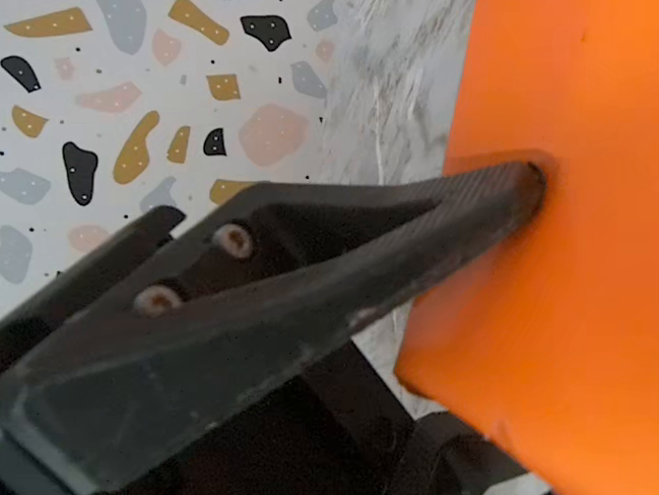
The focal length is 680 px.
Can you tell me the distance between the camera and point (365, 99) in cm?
52.4

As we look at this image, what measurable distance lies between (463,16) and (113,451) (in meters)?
0.30

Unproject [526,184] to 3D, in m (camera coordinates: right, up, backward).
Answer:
(0.029, 0.009, -0.100)

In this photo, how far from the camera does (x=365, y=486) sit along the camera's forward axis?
0.539 ft

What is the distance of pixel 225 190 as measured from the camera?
2.397 ft

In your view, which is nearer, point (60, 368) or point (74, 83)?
point (60, 368)

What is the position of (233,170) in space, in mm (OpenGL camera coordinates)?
(-81, 70, -728)

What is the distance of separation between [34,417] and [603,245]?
0.08 meters

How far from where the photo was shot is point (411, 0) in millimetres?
452

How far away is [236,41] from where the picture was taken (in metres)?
0.71

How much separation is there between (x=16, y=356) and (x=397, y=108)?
1.106ft

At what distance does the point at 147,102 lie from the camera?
0.71 metres

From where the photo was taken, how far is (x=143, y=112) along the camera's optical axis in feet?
2.32

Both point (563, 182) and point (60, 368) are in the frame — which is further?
point (60, 368)

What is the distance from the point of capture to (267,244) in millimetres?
143

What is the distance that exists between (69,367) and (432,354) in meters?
0.05

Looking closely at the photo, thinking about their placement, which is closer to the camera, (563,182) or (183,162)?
(563,182)

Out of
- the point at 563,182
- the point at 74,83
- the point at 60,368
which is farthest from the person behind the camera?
the point at 74,83

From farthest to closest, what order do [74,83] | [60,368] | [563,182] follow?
[74,83], [60,368], [563,182]

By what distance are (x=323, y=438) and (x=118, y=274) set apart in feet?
0.17

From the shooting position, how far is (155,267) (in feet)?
0.44

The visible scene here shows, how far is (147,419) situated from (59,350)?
0.02 m

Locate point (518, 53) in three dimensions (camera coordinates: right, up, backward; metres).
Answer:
(0.032, 0.032, -0.116)
